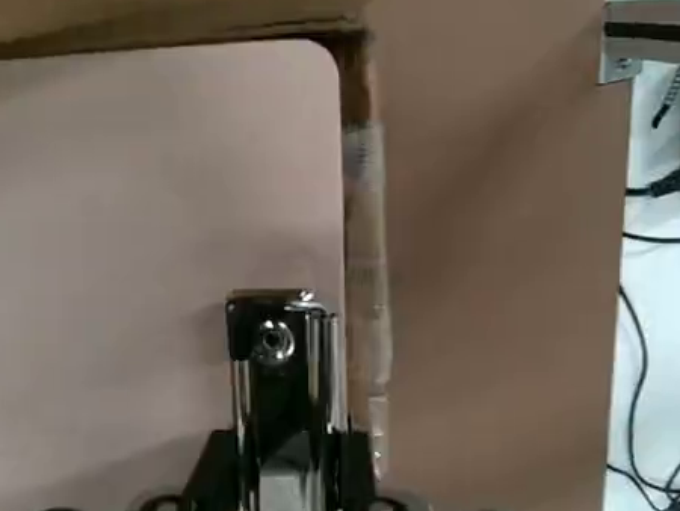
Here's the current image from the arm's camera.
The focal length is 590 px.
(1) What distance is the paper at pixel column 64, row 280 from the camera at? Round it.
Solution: 15 cm.
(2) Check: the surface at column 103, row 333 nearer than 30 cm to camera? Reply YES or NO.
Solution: YES.
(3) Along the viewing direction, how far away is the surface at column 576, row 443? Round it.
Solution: 63 cm.
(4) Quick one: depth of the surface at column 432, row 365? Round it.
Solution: 52 cm.
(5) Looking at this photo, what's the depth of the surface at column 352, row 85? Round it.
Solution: 22 cm.
